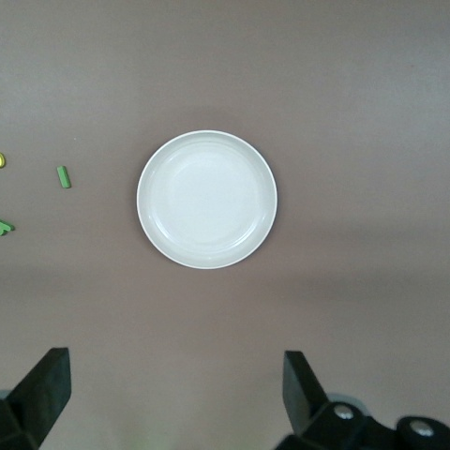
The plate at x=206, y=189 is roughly 19.8 centimeters across.
